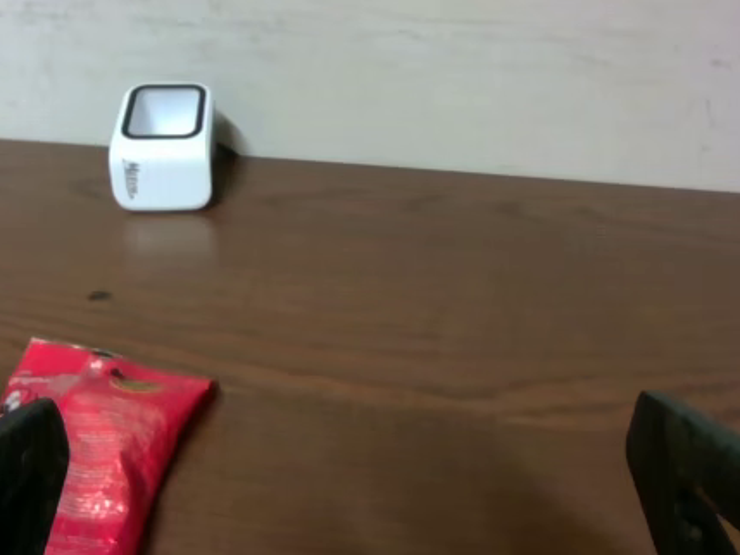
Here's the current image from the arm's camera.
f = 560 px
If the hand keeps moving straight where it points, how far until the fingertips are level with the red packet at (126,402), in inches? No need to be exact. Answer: Something like 6 inches.
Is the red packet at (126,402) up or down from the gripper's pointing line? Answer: For pointing at the red packet at (126,402), the required vertical shift in the tool frame is down.
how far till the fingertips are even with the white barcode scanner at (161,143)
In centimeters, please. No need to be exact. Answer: The white barcode scanner at (161,143): 40 centimeters.
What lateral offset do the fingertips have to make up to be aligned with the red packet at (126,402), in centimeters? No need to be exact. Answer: Should be 10 centimeters to the left.
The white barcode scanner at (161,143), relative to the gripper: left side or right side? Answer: Confirmed: left.
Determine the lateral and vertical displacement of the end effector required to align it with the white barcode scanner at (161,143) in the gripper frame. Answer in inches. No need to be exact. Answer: Move the gripper 6 inches to the left and 2 inches down.
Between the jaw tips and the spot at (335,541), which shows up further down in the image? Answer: In the image, the spot at (335,541) appears further down.
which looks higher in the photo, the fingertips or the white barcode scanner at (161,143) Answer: In the photo, the white barcode scanner at (161,143) appears higher than the fingertips.
